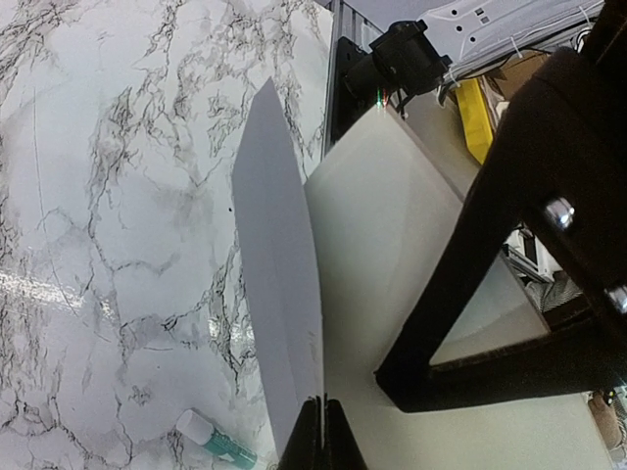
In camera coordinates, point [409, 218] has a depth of 82 mm.
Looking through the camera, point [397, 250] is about 85 mm away.
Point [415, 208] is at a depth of 81 mm.
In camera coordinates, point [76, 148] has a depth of 202 mm.
